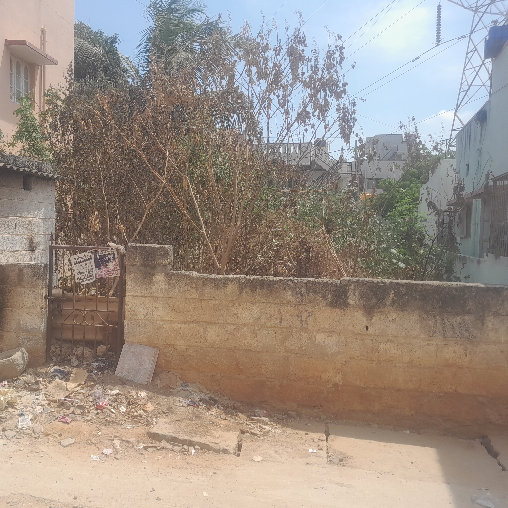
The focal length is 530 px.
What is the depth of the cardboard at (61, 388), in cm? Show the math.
Edges: (45, 393), (81, 383)
True size ≈ 31.8 cm
Size in pixels = sqrt((81 - 45)^2 + (393 - 383)^2) = 37 px
Depth = focal length * true size / size in pixels = 530 * 31.8 / 37 = 455.5 cm
